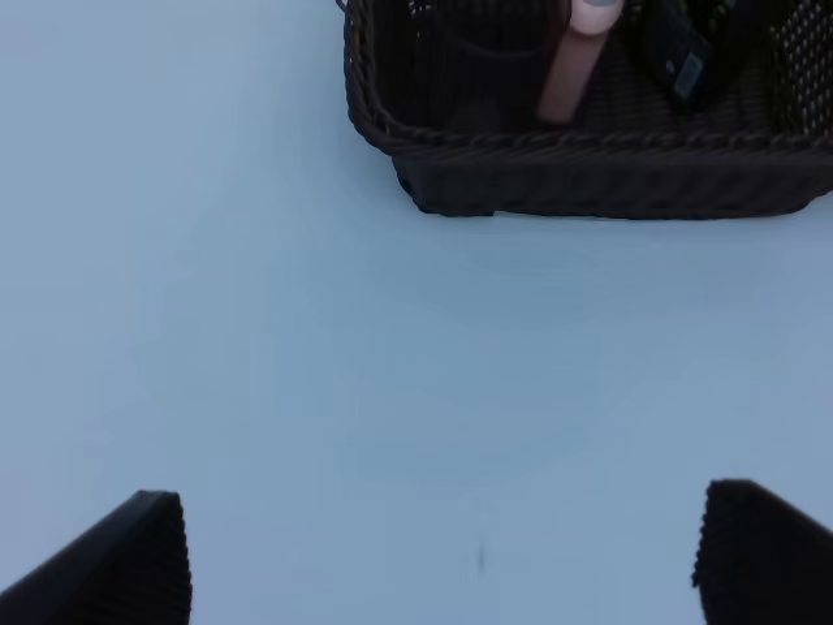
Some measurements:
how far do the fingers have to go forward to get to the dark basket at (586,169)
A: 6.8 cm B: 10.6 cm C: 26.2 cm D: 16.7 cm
C: 26.2 cm
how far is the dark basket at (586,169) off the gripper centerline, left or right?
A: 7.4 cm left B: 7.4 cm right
B: 7.4 cm right
